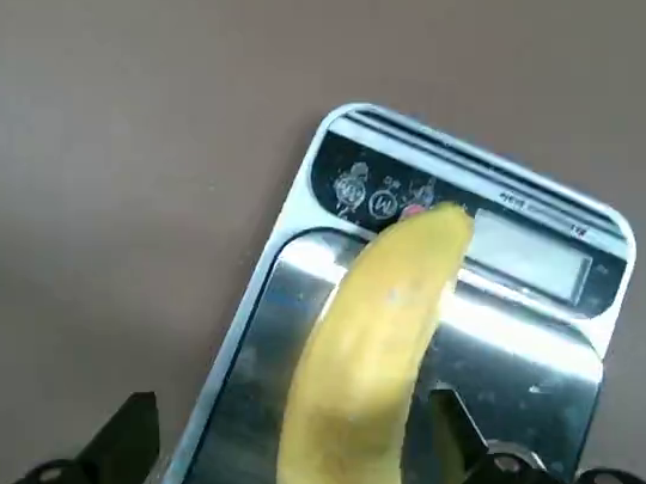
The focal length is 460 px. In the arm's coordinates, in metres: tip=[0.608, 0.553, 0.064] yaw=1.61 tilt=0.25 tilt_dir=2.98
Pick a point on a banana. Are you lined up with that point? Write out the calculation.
Banana: pixel (372, 355)
Going straight down, the gripper lands at: (297, 393)
Gap right in the image ~ 0.025 m
Gap up in the image ~ 0.013 m
Image right, in the arm's axes = (cos(yaw), sin(yaw)) = (cos(1.61), sin(1.61)) = (-0.039, 0.999)
Image up, in the arm's axes = (-sin(yaw), cos(yaw)) = (-0.999, -0.039)
Move = gap right * image right + gap up * image up = 0.025 * (-0.039, 0.999) + 0.013 * (-0.999, -0.039) = (-0.014, 0.024) m
New position = tip + move = (0.608, 0.553) + (-0.014, 0.024) = (0.594, 0.577) m
Length of the move = sqrt((-0.014)**2 + 0.024**2) = 0.028 m
Lined up (within 0.02 m)? 0.028 >= 0.02, so no
